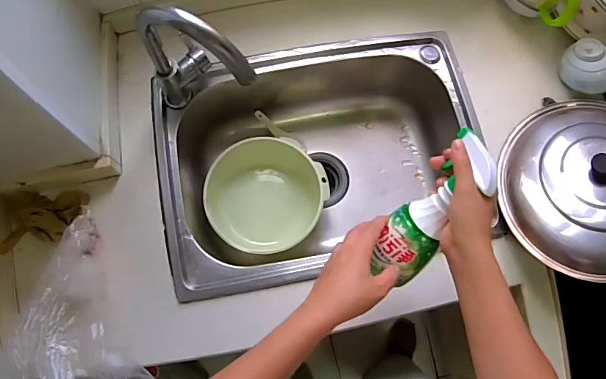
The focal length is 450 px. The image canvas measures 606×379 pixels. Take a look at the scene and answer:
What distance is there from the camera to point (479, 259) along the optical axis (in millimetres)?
423

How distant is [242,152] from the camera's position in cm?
98.7

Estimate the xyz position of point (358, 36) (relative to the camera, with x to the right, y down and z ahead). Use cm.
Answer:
(9.3, -26.4, 73.6)

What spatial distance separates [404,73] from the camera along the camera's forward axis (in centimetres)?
76.0

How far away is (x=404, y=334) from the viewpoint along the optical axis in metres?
1.299

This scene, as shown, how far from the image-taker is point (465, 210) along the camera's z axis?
437mm

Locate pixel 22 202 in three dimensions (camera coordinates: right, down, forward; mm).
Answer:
(-473, 18, 650)

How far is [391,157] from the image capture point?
0.867m

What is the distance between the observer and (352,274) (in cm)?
42.4

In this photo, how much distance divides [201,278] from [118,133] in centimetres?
27.9

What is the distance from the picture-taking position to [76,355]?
440 millimetres

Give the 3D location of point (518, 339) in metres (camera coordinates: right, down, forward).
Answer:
(0.209, 0.146, 0.384)

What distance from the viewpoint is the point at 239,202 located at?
0.867 meters
